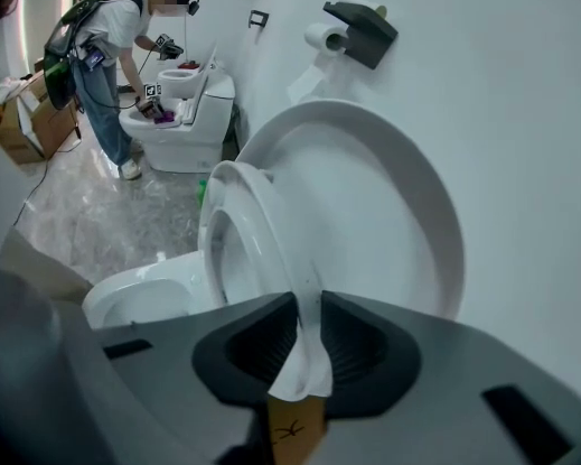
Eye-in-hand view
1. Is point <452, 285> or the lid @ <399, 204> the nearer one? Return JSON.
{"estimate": "point <452, 285>"}
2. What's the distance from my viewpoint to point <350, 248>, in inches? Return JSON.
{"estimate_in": 6.3}
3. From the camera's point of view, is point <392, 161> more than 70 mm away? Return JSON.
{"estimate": true}
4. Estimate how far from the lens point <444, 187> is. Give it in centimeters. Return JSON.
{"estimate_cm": 7.1}
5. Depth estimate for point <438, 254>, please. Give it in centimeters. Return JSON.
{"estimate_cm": 9.2}
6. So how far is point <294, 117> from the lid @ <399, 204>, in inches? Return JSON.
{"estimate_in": 5.5}
